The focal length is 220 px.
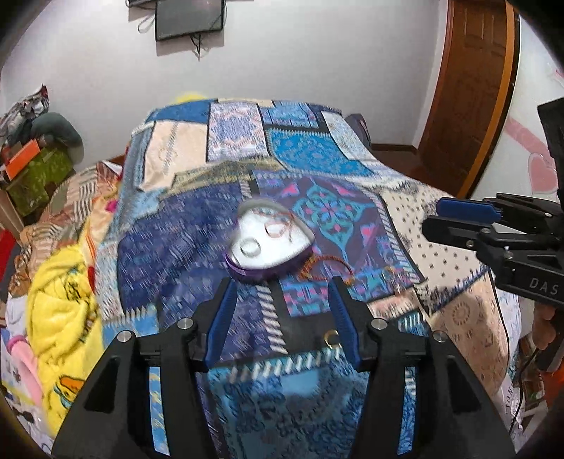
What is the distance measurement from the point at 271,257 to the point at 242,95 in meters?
1.349

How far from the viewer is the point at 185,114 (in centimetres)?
57.2

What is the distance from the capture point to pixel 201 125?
575 millimetres

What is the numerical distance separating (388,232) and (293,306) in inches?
7.45

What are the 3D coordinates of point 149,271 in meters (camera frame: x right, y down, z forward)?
(-0.158, 0.053, 0.219)

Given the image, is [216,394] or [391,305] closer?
[216,394]

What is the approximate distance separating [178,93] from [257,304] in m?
1.391

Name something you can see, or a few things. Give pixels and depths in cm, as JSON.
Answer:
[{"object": "patchwork bedspread", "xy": [176, 247], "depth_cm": 23.4}]

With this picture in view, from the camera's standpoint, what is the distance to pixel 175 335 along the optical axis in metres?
0.066

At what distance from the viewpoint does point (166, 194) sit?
0.321 m

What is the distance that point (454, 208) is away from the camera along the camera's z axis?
13.3cm

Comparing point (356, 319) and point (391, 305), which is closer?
point (356, 319)

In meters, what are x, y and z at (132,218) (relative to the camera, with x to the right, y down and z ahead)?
(-0.238, -0.014, 0.282)

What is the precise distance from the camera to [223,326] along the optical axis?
8.6 centimetres

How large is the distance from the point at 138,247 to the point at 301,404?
0.256 meters

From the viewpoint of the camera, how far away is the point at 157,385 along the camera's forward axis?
0.143 metres

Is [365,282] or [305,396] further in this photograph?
[365,282]

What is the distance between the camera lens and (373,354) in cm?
6.2
